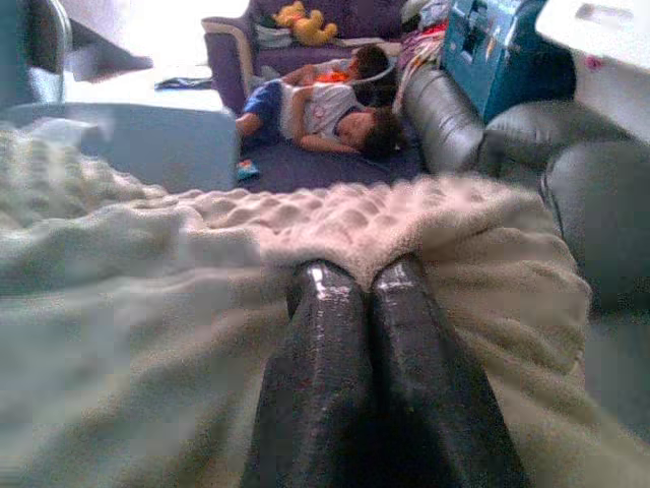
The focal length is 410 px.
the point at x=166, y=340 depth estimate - 10 cm
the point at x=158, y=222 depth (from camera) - 13 cm
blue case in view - Yep
